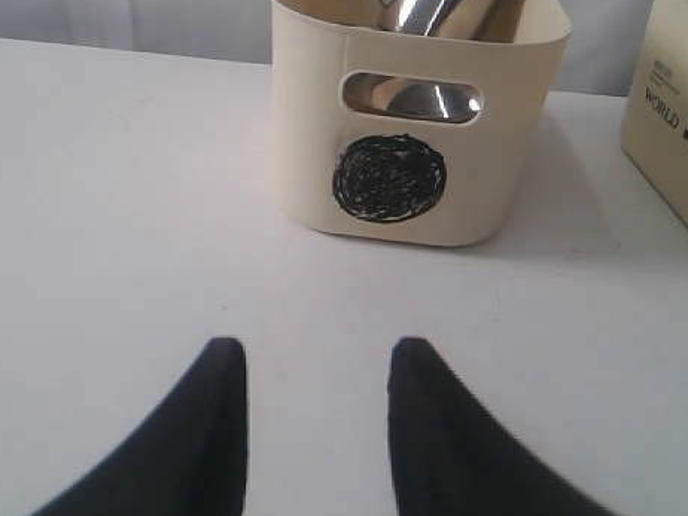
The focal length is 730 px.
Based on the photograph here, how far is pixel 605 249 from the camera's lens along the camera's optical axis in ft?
1.65

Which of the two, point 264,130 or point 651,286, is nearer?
point 651,286

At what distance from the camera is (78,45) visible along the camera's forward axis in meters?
0.75

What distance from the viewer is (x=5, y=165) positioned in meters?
0.50

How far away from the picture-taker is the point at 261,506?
0.31 meters

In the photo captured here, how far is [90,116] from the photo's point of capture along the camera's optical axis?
580 millimetres

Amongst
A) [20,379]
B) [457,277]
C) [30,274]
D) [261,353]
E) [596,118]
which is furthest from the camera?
[596,118]

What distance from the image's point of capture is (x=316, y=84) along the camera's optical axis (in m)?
0.40

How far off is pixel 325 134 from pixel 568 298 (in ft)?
0.58

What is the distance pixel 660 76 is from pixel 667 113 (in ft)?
0.10

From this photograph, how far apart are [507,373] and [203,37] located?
1.664 ft

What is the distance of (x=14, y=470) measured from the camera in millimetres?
308

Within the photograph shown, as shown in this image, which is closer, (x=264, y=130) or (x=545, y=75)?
(x=545, y=75)

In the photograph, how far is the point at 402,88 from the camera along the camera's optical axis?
0.42m

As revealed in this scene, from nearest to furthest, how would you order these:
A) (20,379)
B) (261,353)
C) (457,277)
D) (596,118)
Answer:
1. (20,379)
2. (261,353)
3. (457,277)
4. (596,118)

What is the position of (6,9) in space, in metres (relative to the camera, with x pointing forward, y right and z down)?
(0.728, -0.348, -0.256)

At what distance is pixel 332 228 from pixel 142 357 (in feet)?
0.50

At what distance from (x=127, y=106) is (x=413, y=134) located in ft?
0.98

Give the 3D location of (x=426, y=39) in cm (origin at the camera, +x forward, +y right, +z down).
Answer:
(37.5, 4.3, -11.4)

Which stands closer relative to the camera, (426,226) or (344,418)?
(344,418)

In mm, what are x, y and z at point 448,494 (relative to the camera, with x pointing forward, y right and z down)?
(80, 11, 25)

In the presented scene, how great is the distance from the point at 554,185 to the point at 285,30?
0.27m

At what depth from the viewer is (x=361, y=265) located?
1.490 ft
